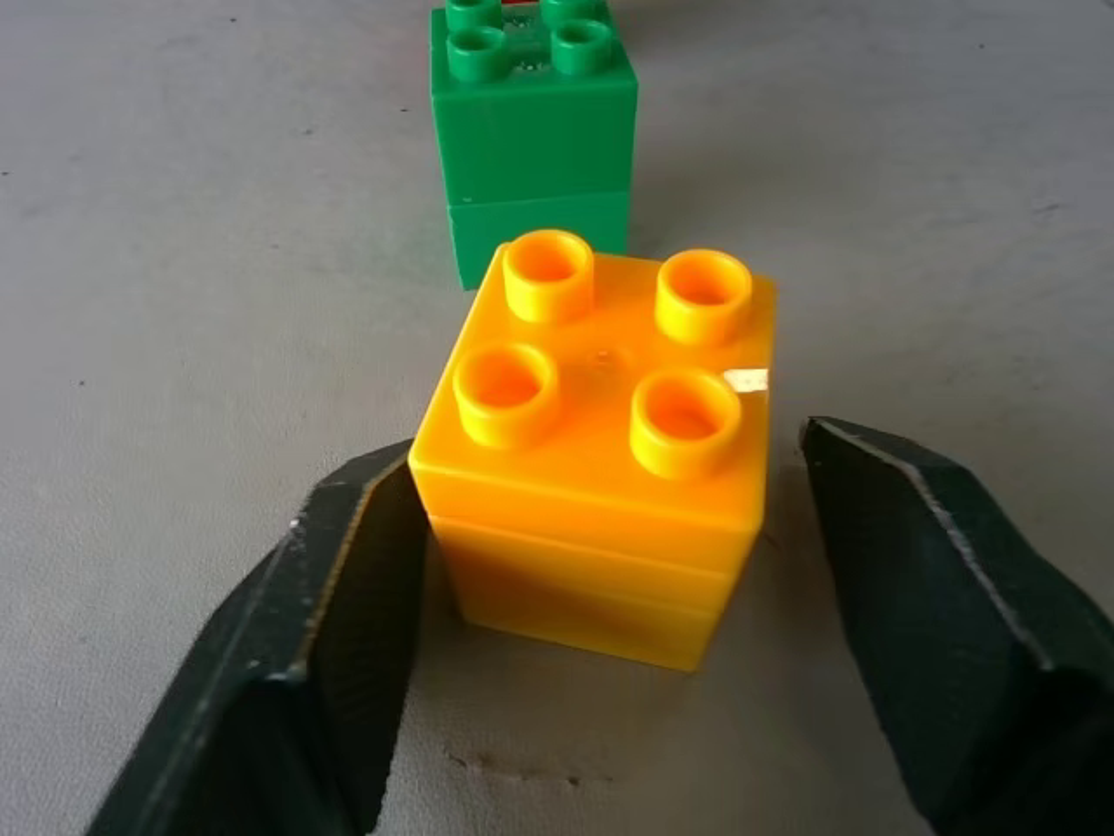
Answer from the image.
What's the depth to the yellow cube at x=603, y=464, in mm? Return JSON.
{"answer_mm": 69}
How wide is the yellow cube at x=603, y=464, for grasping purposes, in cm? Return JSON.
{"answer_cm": 3.6}
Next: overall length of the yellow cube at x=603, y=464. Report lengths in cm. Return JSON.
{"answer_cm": 5.1}
